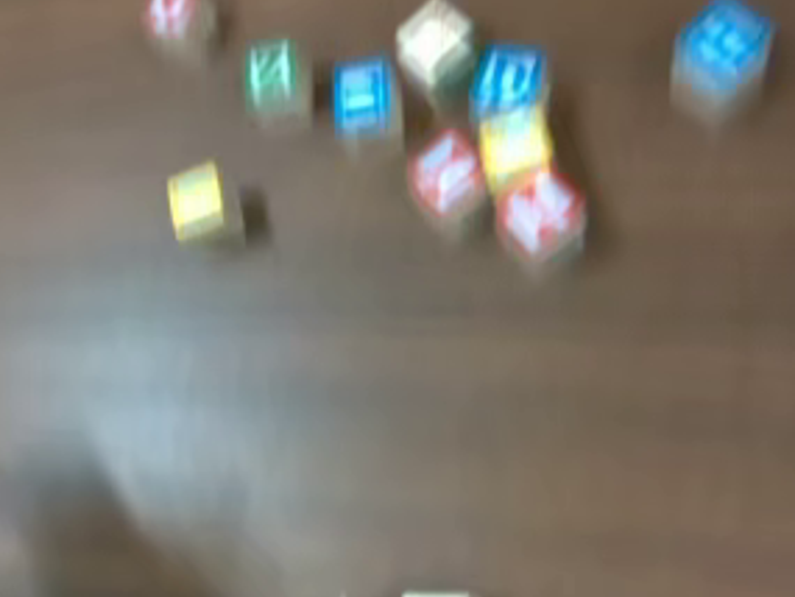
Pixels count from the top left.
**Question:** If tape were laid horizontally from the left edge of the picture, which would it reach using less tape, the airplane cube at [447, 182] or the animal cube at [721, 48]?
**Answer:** the airplane cube

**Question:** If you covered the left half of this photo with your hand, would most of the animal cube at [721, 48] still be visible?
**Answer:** yes

